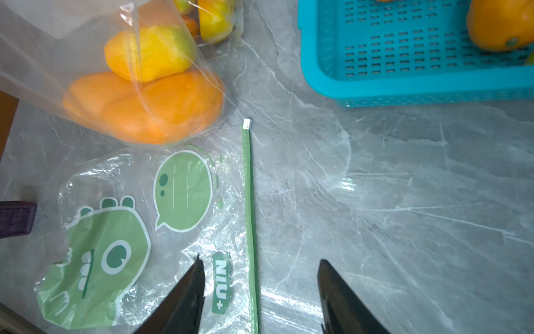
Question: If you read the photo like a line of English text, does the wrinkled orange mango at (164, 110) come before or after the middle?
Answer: before

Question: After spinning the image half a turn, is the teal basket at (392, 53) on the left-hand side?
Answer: yes

